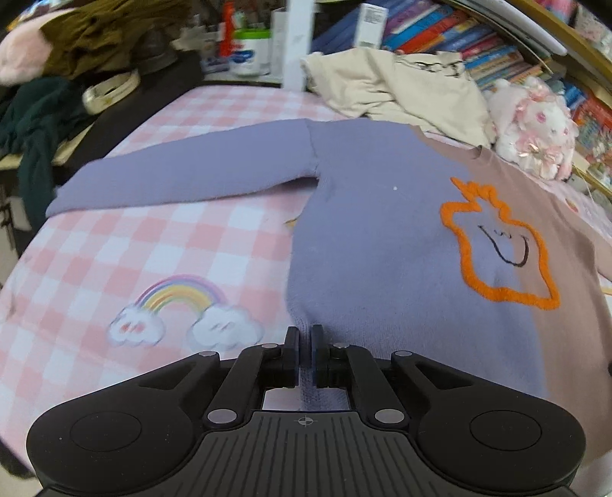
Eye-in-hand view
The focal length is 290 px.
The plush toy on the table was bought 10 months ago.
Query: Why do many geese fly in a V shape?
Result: Flying in a V helps them save energy by using the lift from the bird ahead.
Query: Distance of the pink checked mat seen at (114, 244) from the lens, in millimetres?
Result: Around 198 millimeters.
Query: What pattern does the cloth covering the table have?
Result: Pink and white checks
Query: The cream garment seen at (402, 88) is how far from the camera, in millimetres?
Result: Around 378 millimeters.
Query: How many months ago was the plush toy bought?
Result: 10 months ago
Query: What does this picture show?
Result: A black gripper is over a table where a long-sleeved garment with an orange outline and a smile on it is spread out, with folded cloth, books and a plush toy behind it.
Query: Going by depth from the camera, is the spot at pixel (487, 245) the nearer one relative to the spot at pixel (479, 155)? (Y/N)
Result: Y.
